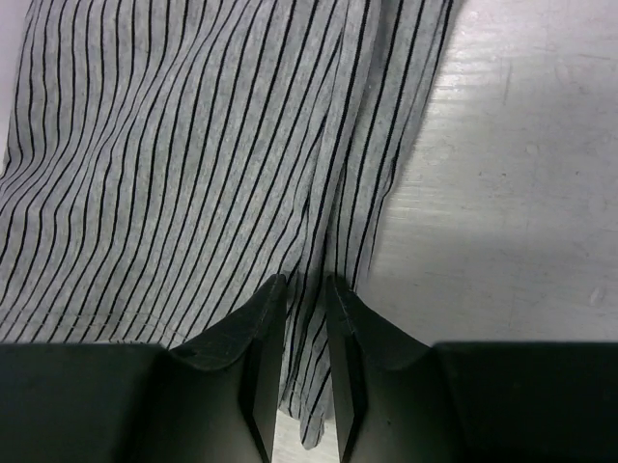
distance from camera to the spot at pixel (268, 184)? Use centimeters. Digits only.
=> 14.0
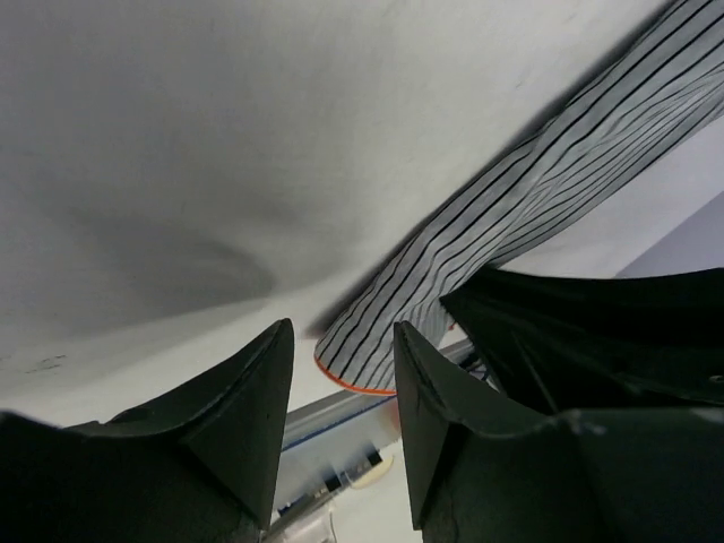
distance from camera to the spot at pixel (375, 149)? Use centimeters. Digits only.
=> 12.4
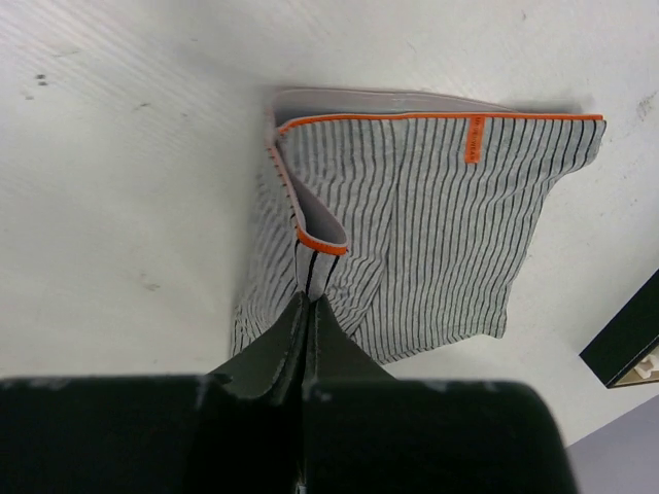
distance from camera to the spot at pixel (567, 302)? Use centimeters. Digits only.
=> 41.7
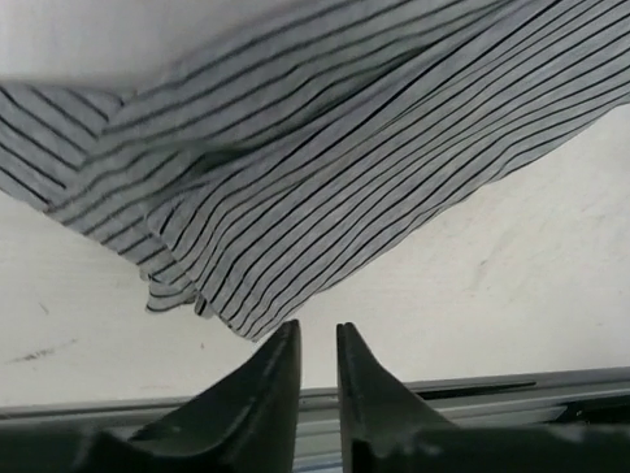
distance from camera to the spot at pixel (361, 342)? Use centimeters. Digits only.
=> 12.2
